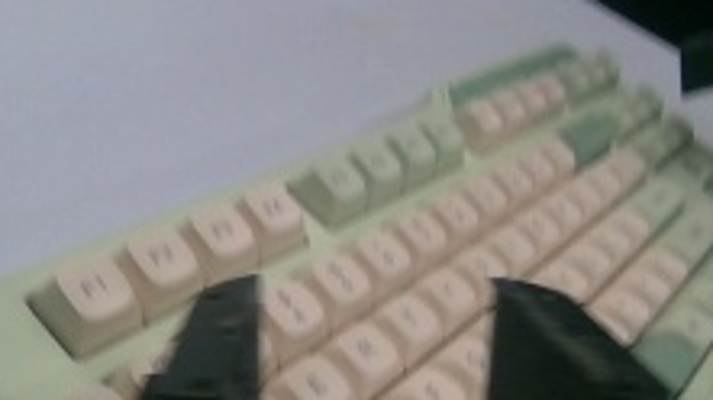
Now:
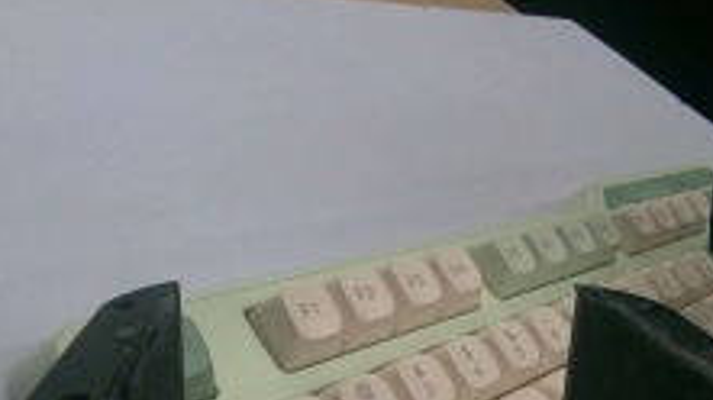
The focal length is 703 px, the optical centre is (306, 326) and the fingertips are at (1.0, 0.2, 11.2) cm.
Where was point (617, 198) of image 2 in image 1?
[465, 94]
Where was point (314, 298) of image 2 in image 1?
[99, 273]
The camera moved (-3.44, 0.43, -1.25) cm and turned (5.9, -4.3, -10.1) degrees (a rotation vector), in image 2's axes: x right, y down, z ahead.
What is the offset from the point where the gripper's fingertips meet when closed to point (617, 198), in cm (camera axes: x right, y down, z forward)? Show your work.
Match in image 1: (465, 94)
Lens distortion: small
With the camera's turn undone = (465, 94) rotated by (-5.9, 4.3, 10.1) degrees = (548, 203)
Disparity in x = 548 - 617 = -69 px
Pixels from centre = 548 - 306 = 242 px
Depth = (focal length · move right - pixels from centre · move ahead) / disparity = (703 · (-3.44) - 242 · (-1.25)) / (-69) = (-2418.32 - (-302.5)) / (-69) = -2115.82 / (-69) = 30.7 cm
Right of the camera = (x - centre x) · depth / focal length = (617 - 306) · 30.7 / 703 = 13.6 cm
Down from the camera = (y - centre y) · depth / focal length = (198 - 326) · 30.7 / 703 = -5.6 cm
From the fingertips = (right, down, depth) - fingertips = (13.6, -5.6, 30.7) - (1.0, 0.2, 11.2) = (12.6, -5.8, 19.5) cm
Between the fingers? no
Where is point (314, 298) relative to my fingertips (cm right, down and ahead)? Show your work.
Match in image 1: (99, 273)
Lens distortion: small
With the camera's turn undone = (99, 273) rotated by (-5.9, 4.3, 10.1) degrees = (162, 315)
Disparity in x = 162 - 314 = -152 px
Pixels from centre = 162 - 306 = -144 px
Depth = (focal length · move right - pixels from centre · move ahead) / disparity = (703 · (-3.44) - (-144) · (-1.25)) / (-152) = (-2418.32 - 180) / (-152) = -2598.32 / (-152) = 17.1 cm
Right of the camera = (x - centre x) · depth / focal length = (314 - 306) · 17.1 / 703 = 0.2 cm
Down from the camera = (y - centre y) · depth / focal length = (298 - 326) · 17.1 / 703 = -0.7 cm
From the fingertips = (right, down, depth) - fingertips = (0.2, -0.7, 17.1) - (1.0, 0.2, 11.2) = (-0.8, -0.9, 5.9) cm
Between the fingers? no
